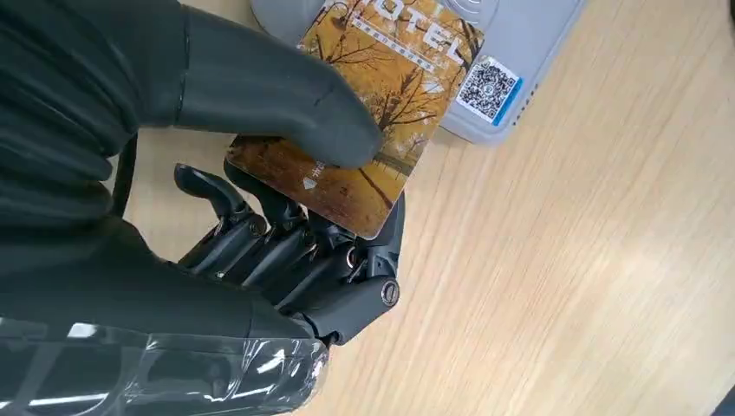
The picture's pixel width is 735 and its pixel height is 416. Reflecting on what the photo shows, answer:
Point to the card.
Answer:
[382, 113]

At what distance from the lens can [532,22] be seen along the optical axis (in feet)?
0.46

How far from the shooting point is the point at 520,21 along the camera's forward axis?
140 millimetres

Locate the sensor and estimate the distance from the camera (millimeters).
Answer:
(512,52), 144 millimeters

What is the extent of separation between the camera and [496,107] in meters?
0.15

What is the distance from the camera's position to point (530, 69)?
14.9 centimetres

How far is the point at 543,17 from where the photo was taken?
0.14 meters

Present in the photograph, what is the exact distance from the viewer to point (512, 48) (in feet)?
0.47
